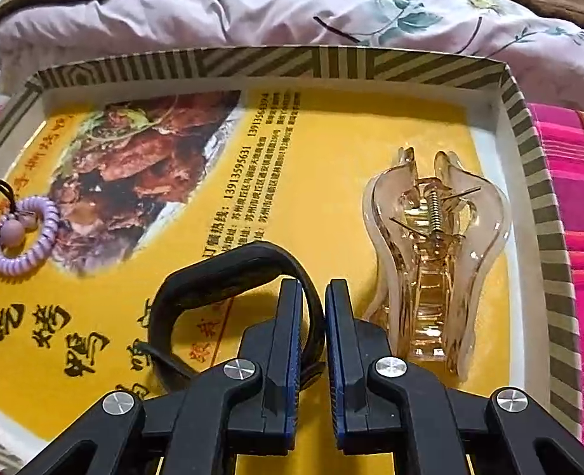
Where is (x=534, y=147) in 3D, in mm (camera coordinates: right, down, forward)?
(103, -36, 139)

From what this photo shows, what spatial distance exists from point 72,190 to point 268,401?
0.609 feet

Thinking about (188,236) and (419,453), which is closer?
(419,453)

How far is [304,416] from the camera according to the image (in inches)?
5.04

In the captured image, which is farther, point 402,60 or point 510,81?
point 402,60

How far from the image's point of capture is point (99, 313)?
0.157 m

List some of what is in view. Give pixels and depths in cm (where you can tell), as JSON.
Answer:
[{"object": "black band", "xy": [218, 282]}, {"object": "tray", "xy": [522, 149], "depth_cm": 15.2}]

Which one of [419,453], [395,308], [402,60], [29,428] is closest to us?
[419,453]

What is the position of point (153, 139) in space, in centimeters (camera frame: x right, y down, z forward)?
(-8.2, -5.6, 21.5)

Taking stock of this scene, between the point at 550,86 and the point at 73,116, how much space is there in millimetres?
464

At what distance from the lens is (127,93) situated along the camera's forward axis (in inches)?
9.51

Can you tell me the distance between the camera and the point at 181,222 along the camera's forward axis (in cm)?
17.8

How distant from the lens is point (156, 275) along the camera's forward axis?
0.540 feet

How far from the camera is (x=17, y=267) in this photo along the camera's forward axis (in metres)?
0.167

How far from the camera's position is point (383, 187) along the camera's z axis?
12.1 centimetres

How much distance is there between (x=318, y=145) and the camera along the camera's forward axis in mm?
195

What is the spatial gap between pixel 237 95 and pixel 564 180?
19.5 cm

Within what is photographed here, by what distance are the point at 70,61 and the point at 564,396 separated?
0.706 metres
